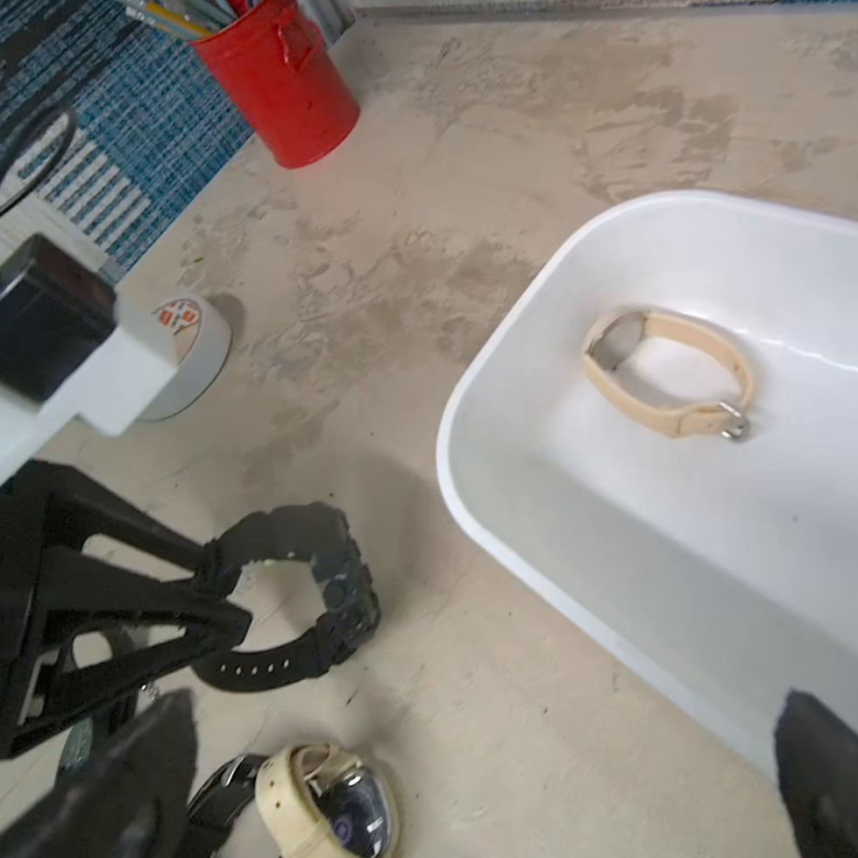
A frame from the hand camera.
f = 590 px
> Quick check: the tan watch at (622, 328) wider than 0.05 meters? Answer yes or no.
yes
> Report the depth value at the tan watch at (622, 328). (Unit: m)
0.281 meters
